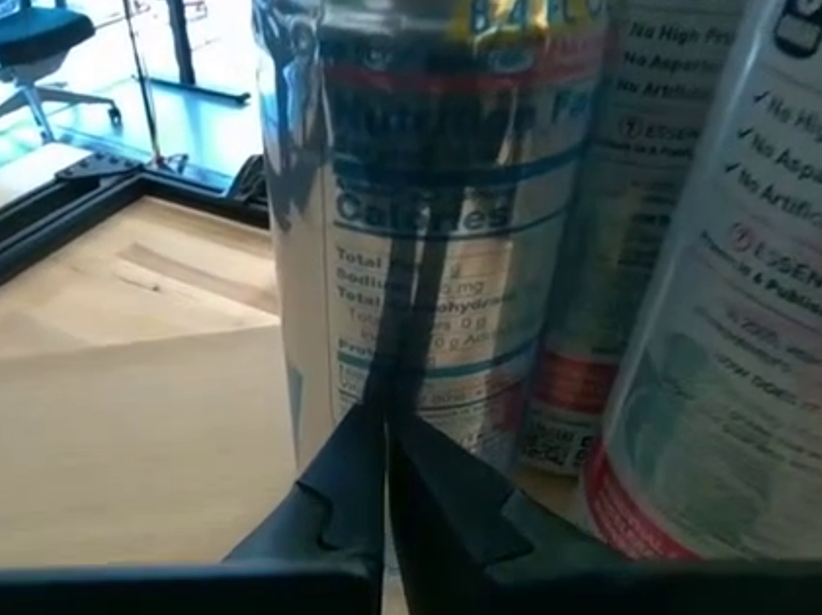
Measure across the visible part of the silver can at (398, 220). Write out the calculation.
Actual size ≈ 5.0 cm
Endpoints: (272, 220), (563, 220)
Apparent size = 563 − 272 = 291 px
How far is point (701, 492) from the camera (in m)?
0.10
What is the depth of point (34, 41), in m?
2.58
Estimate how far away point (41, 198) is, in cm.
58.8
